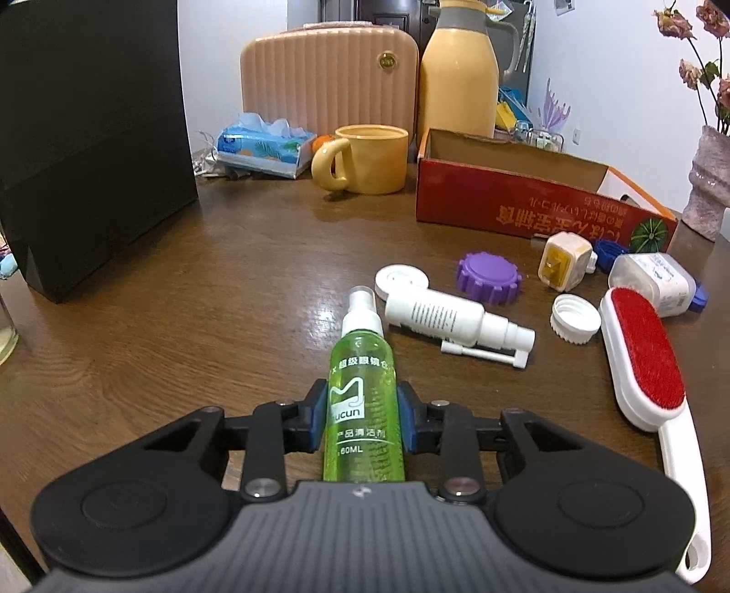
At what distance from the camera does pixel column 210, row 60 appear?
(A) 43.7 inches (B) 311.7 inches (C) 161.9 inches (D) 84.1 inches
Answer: D
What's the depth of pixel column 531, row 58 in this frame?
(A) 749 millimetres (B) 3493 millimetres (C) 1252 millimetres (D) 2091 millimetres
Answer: D
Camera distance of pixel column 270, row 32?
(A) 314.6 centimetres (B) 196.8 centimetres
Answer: B
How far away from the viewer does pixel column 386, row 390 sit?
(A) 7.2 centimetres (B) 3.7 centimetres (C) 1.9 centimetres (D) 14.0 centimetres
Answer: D
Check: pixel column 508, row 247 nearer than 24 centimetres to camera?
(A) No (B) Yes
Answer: A
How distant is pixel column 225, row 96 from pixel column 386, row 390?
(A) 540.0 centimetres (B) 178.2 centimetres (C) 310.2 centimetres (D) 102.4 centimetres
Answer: C
